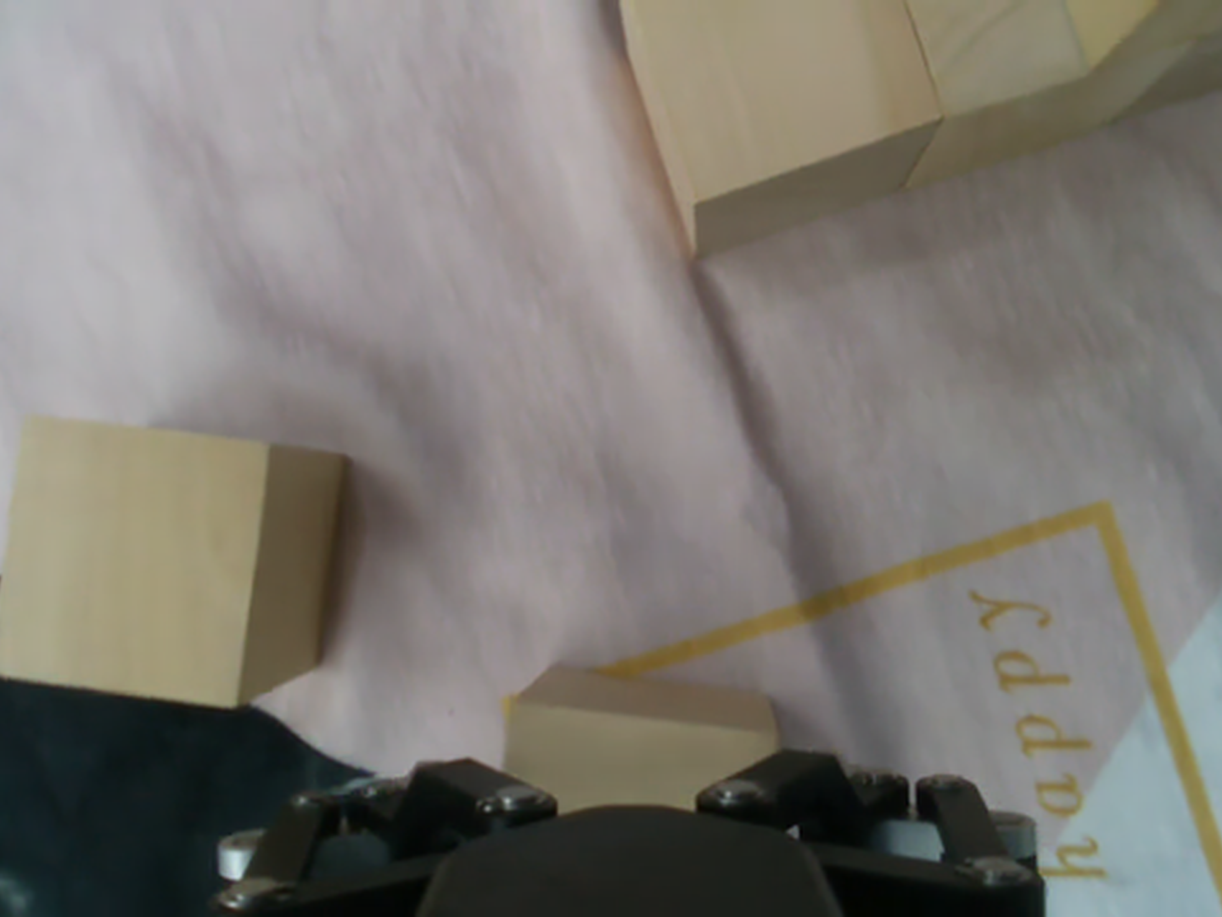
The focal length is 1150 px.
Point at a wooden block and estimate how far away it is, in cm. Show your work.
Position in the image: (171, 523)
Edges: (148, 697), (184, 434)
Size in the image = sqrt((184 - 148)^2 + (697 - 434)^2) = 265 px
Actual size ≈ 5.9 cm
Depth = focal length * actual size / size in the image = 1150 * 5.9 / 265 = 25.6 cm
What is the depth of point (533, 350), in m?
0.317
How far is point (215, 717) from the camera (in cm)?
31.6
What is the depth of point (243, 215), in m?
0.323
